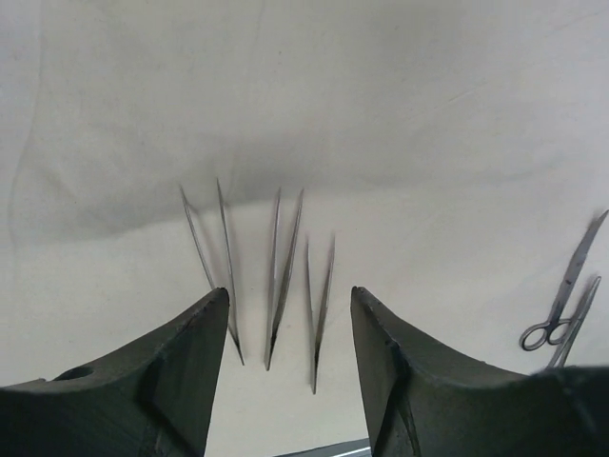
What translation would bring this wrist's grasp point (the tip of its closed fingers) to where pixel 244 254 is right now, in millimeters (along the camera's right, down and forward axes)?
(-30, -11, 64)

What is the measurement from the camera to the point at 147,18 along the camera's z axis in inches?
5.93

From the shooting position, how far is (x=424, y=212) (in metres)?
0.227

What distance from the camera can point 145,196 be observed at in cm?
18.4

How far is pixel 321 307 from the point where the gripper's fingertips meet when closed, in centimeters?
10.0

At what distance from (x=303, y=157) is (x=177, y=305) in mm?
114

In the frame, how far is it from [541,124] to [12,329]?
0.324m

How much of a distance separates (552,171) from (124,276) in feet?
0.876

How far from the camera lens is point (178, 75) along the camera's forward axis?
16.3 cm

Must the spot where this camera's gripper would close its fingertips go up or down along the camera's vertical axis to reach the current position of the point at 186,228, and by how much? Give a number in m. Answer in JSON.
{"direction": "up", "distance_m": 0.026}

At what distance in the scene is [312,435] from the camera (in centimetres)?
30.9

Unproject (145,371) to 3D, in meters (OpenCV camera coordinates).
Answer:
(-0.033, 0.028, 0.073)

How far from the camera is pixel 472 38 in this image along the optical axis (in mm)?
184

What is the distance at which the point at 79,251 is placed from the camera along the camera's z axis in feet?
0.624

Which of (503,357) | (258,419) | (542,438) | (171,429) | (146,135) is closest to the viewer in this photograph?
(542,438)

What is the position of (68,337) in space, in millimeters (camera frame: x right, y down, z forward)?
(-140, 61, 213)

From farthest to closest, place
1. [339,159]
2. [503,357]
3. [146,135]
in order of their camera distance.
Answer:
1. [503,357]
2. [339,159]
3. [146,135]

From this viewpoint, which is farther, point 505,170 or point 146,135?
point 505,170

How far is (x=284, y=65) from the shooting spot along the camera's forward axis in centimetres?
17.1

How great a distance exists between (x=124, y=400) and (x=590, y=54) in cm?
26.6

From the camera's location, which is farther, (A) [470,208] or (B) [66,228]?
(A) [470,208]

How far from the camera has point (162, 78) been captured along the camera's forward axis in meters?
0.162

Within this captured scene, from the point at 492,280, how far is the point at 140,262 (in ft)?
0.776

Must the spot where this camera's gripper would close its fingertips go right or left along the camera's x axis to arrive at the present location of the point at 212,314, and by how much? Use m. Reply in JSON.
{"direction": "left", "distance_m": 0.024}

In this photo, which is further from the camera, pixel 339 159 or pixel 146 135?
pixel 339 159

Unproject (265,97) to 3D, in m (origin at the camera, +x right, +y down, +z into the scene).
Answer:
(-0.022, -0.064, 0.175)

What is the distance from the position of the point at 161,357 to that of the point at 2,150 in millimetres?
144
